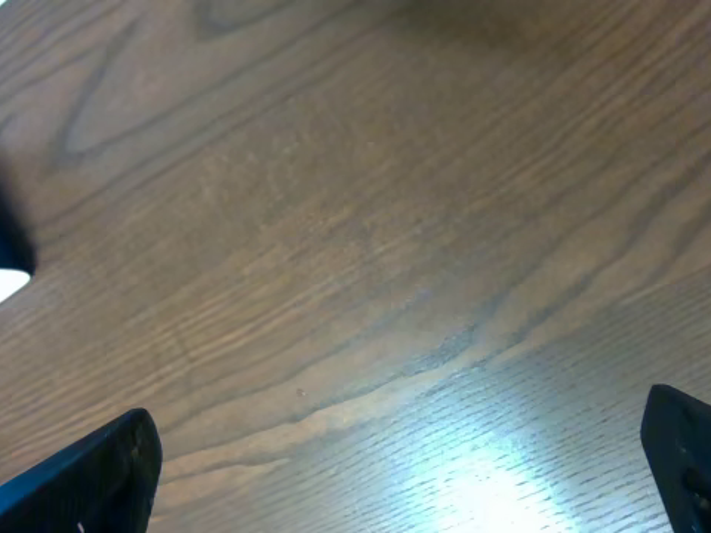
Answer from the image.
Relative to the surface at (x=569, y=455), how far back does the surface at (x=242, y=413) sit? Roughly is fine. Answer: 51 millimetres
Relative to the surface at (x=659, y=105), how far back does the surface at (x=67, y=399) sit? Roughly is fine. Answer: 113 millimetres
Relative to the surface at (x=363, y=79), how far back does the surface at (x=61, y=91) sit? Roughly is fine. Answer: 53 millimetres
